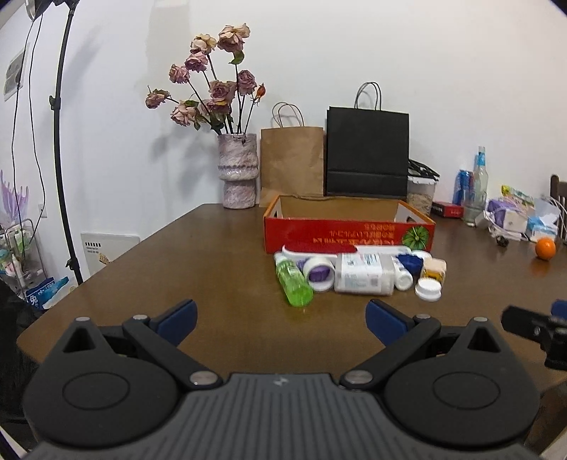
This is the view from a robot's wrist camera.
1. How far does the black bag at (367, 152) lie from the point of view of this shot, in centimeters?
73.5 centimeters
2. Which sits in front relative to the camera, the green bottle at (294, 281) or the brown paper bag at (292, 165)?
the green bottle
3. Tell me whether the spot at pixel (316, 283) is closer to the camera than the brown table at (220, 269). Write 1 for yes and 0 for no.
1
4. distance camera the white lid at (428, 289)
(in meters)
0.331 meters
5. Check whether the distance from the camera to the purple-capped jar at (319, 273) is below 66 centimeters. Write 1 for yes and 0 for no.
1
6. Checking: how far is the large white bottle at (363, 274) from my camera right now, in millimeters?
338 millimeters
